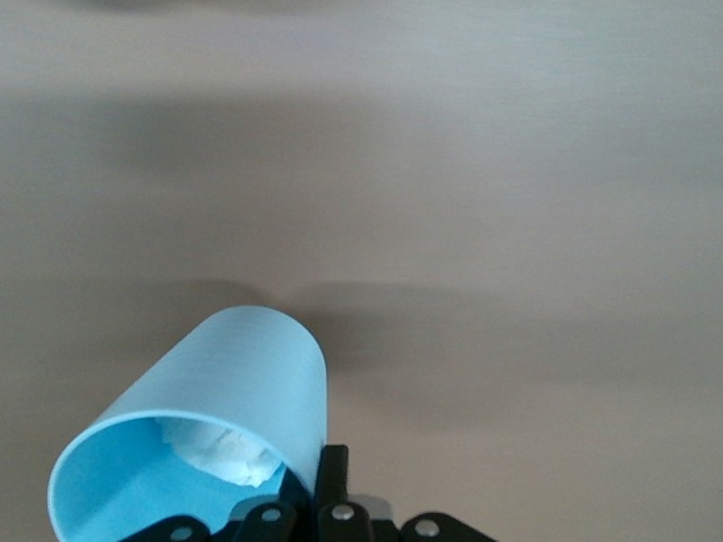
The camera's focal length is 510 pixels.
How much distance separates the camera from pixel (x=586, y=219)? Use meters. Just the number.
0.231
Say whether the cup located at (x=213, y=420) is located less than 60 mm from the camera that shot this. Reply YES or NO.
NO
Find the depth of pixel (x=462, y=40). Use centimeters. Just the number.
20.8
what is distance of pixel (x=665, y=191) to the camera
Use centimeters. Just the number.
22.7
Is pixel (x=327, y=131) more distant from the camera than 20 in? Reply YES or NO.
NO
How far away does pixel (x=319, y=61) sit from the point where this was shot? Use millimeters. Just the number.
210
